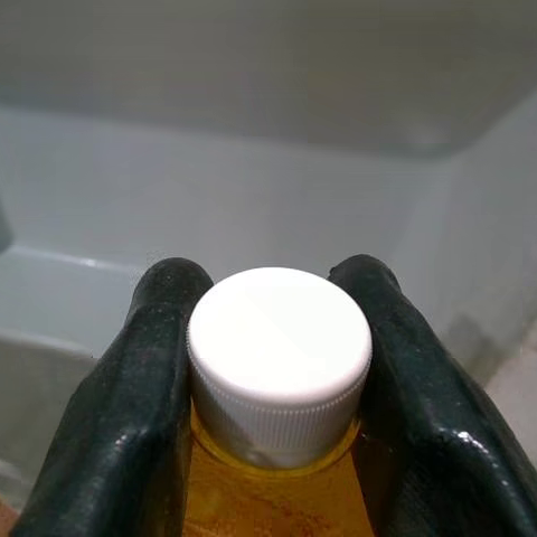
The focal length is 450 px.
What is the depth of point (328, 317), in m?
0.07
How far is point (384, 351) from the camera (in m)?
0.07
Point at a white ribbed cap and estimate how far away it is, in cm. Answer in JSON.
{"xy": [279, 347], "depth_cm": 6.5}
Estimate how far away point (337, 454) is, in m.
0.07
